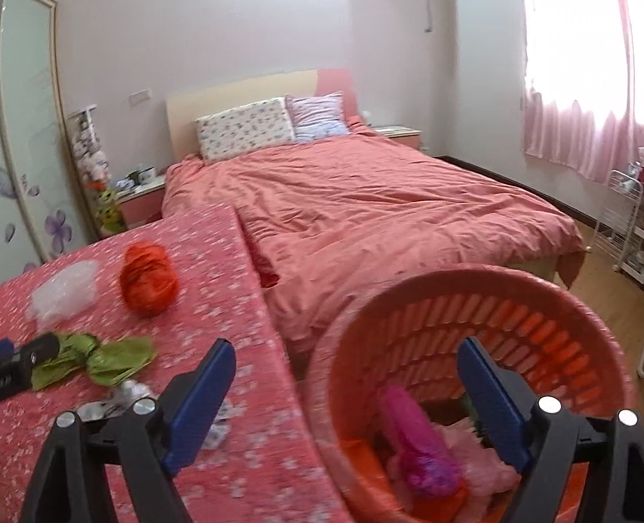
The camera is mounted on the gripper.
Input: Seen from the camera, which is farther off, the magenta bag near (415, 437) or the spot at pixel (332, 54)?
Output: the spot at pixel (332, 54)
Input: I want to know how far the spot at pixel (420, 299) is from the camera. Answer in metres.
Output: ~0.32 m
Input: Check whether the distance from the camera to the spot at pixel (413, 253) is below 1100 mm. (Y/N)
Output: Y
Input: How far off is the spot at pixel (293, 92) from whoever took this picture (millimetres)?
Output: ~2174 mm
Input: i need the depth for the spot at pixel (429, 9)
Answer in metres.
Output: ~2.17 m
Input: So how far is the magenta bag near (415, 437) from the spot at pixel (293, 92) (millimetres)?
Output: ~2439 mm
